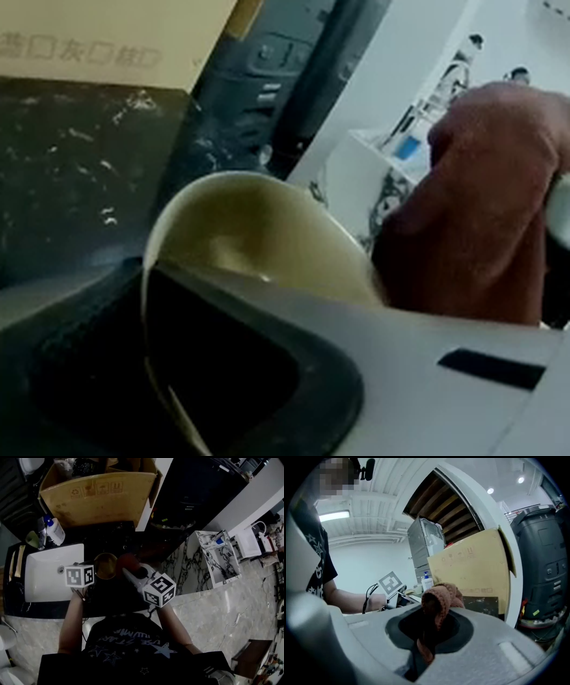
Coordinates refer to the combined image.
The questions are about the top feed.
Query: In three-dimensional space, how far apart are the point at (x=80, y=174) and the point at (x=372, y=191)?
a. 8.2 centimeters b. 68.4 centimeters c. 33.7 centimeters d. 16.6 centimeters
Result: b
Query: Compute the depth of the point at (x=91, y=28) in camera coordinates.
a. 24.9 centimeters b. 39.0 centimeters c. 61.0 centimeters d. 15.9 centimeters
Result: a
Query: How far apart, point to point, are the point at (x=25, y=226) and the point at (x=91, y=28)?
a. 12.0 centimeters b. 23.7 centimeters
Result: b
Query: Say the depth of the point at (x=80, y=174).
a. 13.7 centimeters b. 9.8 centimeters c. 19.2 centimeters d. 26.9 centimeters
Result: c
Query: How far away from the viewer does the point at (x=28, y=256) sit?
a. 8.8 centimeters b. 5.6 centimeters c. 21.8 centimeters d. 13.8 centimeters
Result: d
